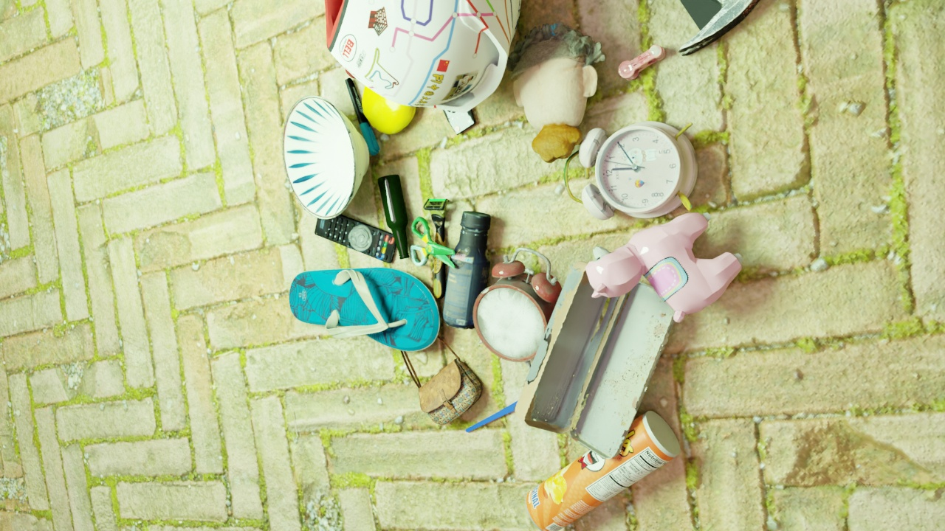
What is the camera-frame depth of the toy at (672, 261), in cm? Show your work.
Opposite edges: (592, 297), (707, 223)
True span across the line of sight ≈ 15.7 cm
Span in the image = sqrt((707 - 592)^2 + (297 - 223)^2) = 137 px
Focal length ≈ 680 px
Depth = focal length * true span / span in the image = 680 * 15.7 / 137 = 77.9 cm
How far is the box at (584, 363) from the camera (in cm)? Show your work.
Opposite edges: (643, 283), (577, 441)
True span across the line of sight ≈ 20.8 cm
Span in the image = sqrt((643 - 577)^2 + (441 - 283)^2) = 171 px
Depth = focal length * true span / span in the image = 680 * 20.8 / 171 = 82.7 cm
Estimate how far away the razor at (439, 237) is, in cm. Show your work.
Opposite edges: (438, 198), (435, 297)
True span across the line of sight ≈ 14.3 cm
Span in the image = sqrt((438 - 435)^2 + (297 - 198)^2) = 99 px
Depth = focal length * true span / span in the image = 680 * 14.3 / 99 = 98.2 cm
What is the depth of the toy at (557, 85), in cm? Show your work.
Opposite edges: (552, 23), (551, 162)
True span across the line of sight ≈ 17.1 cm
Span in the image = sqrt((552 - 551)^2 + (162 - 23)^2) = 139 px
Depth = focal length * true span / span in the image = 680 * 17.1 / 139 = 83.7 cm
